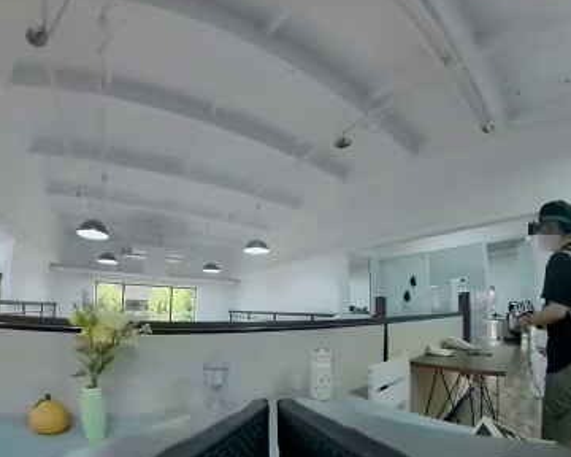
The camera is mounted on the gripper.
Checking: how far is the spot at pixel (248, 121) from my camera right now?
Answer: 3.60 metres
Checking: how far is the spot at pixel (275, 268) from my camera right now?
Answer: 5.74 metres
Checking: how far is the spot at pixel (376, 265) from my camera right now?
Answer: 5.52 metres
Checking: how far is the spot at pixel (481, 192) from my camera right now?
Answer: 2.99 metres
